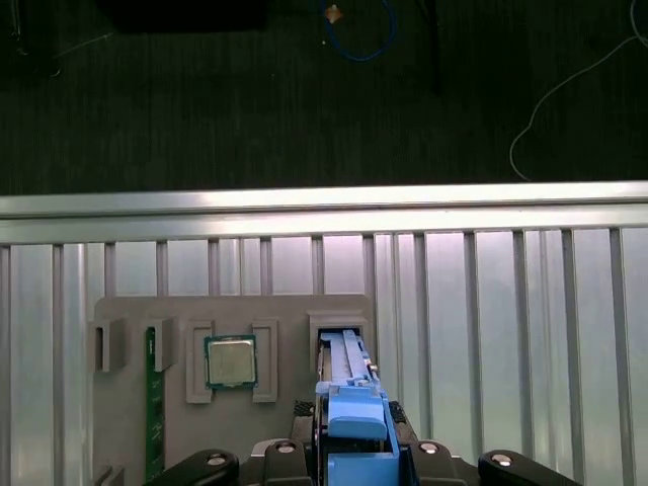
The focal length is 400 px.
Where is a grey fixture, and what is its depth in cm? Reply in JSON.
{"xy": [133, 310], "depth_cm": 29.4}
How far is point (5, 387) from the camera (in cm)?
29.5
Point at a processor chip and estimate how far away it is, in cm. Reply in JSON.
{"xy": [231, 360], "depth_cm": 28.3}
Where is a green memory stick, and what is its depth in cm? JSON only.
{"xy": [155, 404], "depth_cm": 27.8}
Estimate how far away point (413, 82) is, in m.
1.156
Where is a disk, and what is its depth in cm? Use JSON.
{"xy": [350, 396], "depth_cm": 13.8}
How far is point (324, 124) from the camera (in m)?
1.135
